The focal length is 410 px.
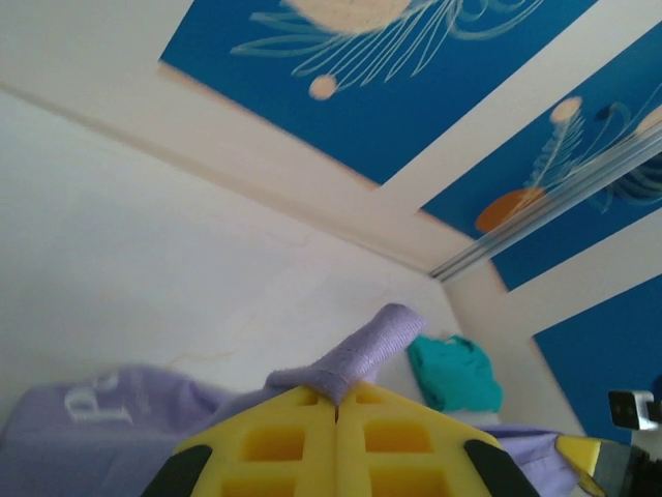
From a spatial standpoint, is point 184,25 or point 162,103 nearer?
point 184,25

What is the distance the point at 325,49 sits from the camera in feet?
1.669

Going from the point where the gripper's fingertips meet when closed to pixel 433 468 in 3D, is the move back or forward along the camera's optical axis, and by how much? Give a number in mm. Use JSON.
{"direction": "back", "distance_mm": 35}

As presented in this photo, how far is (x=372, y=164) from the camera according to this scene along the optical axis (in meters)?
0.693

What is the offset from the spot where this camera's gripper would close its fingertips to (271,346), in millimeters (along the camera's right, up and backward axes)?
(-78, -90, -422)

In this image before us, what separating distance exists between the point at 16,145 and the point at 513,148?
0.747 m

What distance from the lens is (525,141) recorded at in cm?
74.1

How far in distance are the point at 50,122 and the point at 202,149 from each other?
0.182 meters

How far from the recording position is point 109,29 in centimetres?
43.1

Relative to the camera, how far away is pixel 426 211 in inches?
33.10

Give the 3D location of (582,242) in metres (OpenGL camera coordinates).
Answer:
(0.537, 0.011, -0.862)

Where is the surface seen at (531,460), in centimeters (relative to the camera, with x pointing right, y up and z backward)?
(20.6, -21.9, -41.6)

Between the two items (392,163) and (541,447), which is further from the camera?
(392,163)

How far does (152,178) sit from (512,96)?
1.830 ft

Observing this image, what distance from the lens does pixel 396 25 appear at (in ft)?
1.658

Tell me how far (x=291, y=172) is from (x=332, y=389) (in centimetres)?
60.2

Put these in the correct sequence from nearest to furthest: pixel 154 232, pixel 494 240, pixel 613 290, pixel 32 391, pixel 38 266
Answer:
pixel 32 391
pixel 38 266
pixel 154 232
pixel 613 290
pixel 494 240

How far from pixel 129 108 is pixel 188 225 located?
0.531ft

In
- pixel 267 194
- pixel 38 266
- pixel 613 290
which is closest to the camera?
pixel 38 266

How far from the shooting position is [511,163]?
78.1 centimetres

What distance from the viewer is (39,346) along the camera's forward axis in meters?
0.337

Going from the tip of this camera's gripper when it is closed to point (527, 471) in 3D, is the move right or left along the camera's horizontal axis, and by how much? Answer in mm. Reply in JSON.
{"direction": "right", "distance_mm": 198}

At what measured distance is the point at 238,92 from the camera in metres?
0.527

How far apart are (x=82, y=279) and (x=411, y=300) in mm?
625

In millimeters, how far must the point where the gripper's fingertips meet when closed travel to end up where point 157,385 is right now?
347

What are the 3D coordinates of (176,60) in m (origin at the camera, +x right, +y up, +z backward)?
(-0.183, 0.220, -0.475)

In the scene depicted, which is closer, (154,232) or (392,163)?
(154,232)
